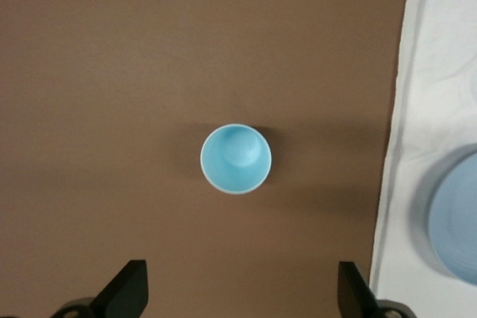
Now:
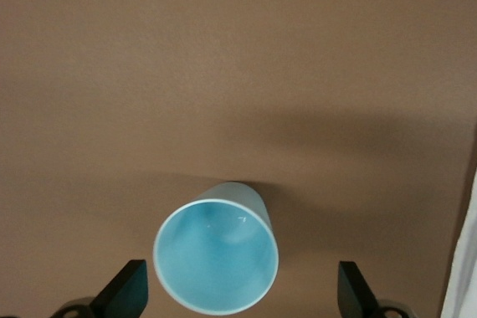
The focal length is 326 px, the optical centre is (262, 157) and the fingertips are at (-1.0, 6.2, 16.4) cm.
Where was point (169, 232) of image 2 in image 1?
[207, 150]
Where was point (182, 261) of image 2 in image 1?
[214, 170]
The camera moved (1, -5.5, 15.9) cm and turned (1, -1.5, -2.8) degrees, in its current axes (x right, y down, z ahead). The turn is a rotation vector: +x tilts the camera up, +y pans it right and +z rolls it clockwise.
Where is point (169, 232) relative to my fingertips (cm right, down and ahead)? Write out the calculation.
Same point in image 1: (207, 150)
Lens distortion: small
With the camera's turn undone = (207, 150) rotated by (-1, 1.5, 2.8) degrees = (216, 153)
Disparity in y = 153 − 232 = -79 px
Pixels from centre = 153 − 157 = -4 px
Depth = (focal length × move down − pixels from centre × move ahead) / disparity = (326 × (-5.5) − (-4) × 15.9) / (-79) = (-1793 − (-63.6)) / (-79) = -1729.4 / (-79) = 21.9 cm
Right of the camera = (x − centre x) × depth / focal length = (169 − 262) × 21.9 / 326 = -6.2 cm
Down from the camera = (y − centre y) × depth / focal length = (232 − 157) × 21.9 / 326 = 5.0 cm
Offset = (right, down, depth) − fingertips = (-6.2, 5.0, 21.9) − (-1.0, 6.2, 16.4) = (-5.2, -1.2, 5.5) cm
Between the fingers? no
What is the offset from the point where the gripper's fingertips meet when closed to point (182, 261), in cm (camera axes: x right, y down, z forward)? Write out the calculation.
Same point in image 1: (214, 170)
Lens distortion: small
With the camera's turn undone = (214, 170) rotated by (-1, 1.5, 2.8) degrees = (222, 173)
Disparity in y = 173 − 261 = -88 px
Pixels from centre = 173 − 157 = 16 px
Depth = (focal length × move down − pixels from centre × move ahead) / disparity = (326 × (-5.5) − 16 × 15.9) / (-88) = (-1793 − 254.4) / (-88) = -2047.4 / (-88) = 23.3 cm
Right of the camera = (x − centre x) × depth / focal length = (182 − 262) × 23.3 / 326 = -5.7 cm
Down from the camera = (y − centre y) × depth / focal length = (261 − 157) × 23.3 / 326 = 7.4 cm
Offset = (right, down, depth) − fingertips = (-5.7, 7.4, 23.3) − (-1.0, 6.2, 16.4) = (-4.7, 1.2, 6.9) cm
Between the fingers? no
